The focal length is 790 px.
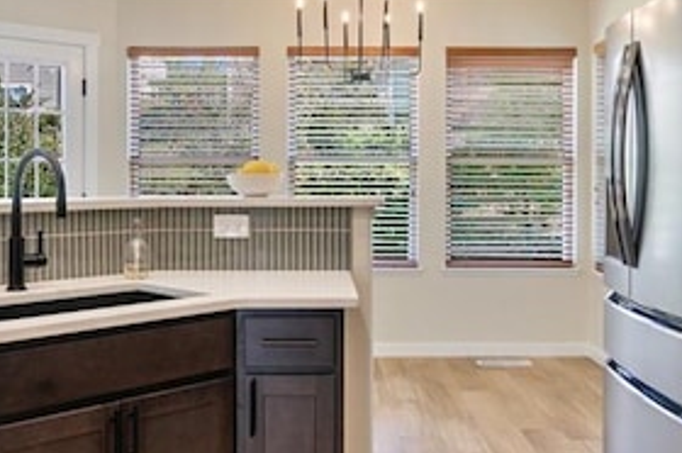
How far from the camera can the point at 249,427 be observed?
7.85 ft

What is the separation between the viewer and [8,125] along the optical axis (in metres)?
5.02

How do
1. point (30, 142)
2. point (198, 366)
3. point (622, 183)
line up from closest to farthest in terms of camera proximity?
point (198, 366)
point (622, 183)
point (30, 142)

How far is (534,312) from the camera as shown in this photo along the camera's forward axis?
5.69m

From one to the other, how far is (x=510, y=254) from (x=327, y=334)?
3.53 meters

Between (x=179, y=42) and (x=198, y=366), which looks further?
(x=179, y=42)

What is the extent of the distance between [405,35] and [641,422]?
11.4ft

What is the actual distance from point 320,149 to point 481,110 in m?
1.19

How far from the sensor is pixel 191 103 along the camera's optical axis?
556 centimetres

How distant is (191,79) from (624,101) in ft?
11.6

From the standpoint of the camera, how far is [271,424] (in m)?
2.40

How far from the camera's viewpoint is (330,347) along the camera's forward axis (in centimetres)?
241

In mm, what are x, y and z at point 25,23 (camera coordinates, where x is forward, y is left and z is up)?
(5057, 2067, 1338)

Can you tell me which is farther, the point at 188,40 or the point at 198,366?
the point at 188,40

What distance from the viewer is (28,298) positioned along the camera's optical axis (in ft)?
7.80

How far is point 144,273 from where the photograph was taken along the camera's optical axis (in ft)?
9.13

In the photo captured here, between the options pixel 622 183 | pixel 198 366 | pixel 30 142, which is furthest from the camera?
pixel 30 142

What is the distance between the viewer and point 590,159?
555cm

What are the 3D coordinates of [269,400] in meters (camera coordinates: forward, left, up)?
(2.40, 0.22, -0.52)

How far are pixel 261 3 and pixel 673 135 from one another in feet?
12.1

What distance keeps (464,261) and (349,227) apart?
286 cm

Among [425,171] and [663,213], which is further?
[425,171]

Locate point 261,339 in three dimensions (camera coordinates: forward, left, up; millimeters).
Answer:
(2392, 239, -336)
